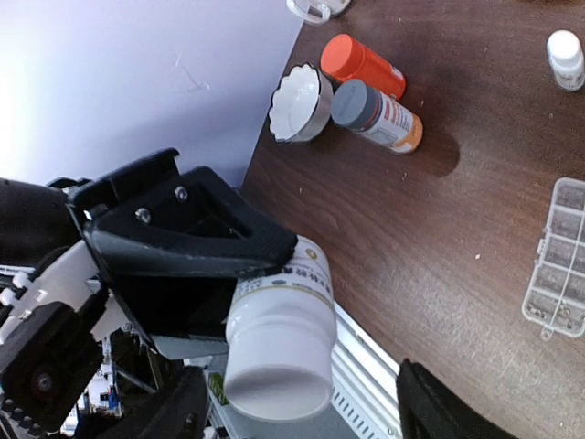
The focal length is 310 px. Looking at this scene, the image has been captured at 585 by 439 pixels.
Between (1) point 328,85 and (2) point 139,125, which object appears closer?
(1) point 328,85

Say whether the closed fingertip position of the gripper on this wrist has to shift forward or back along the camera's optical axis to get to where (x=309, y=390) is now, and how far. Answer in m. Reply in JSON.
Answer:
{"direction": "back", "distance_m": 0.024}

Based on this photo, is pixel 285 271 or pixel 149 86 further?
pixel 149 86

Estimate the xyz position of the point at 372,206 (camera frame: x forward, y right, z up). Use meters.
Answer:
(0.393, 0.097, 0.014)

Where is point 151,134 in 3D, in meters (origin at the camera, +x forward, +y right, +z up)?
(0.595, -0.310, 0.175)

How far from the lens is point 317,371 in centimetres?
6.6

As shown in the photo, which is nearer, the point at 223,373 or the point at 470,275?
the point at 470,275

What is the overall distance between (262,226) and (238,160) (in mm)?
645

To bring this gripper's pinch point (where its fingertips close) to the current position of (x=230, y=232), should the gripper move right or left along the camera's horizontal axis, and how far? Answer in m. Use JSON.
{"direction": "left", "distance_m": 0.028}

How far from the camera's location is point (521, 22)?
0.773 feet

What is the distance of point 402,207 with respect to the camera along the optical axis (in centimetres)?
35.6

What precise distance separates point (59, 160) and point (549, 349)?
0.83 m

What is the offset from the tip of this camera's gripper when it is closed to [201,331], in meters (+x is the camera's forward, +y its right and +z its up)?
(0.029, -0.042, 0.006)

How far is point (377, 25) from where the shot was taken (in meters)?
0.41

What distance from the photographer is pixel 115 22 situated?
0.44m

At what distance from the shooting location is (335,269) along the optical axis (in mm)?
431

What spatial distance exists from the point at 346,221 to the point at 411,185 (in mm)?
111

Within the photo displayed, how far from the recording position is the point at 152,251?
0.326 ft

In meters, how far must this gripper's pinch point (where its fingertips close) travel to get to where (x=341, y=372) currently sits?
0.34

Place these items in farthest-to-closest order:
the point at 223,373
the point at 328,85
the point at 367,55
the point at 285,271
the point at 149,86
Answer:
the point at 223,373, the point at 149,86, the point at 328,85, the point at 367,55, the point at 285,271

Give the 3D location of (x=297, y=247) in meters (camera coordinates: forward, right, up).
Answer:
(0.103, 0.000, -0.010)

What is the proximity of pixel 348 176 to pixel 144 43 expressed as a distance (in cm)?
47.1

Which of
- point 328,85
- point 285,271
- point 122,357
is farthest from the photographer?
point 122,357

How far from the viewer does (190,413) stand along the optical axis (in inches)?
3.41

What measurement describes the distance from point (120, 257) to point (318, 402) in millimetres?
89

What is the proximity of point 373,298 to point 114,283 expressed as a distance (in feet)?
1.04

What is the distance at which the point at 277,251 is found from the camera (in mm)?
91
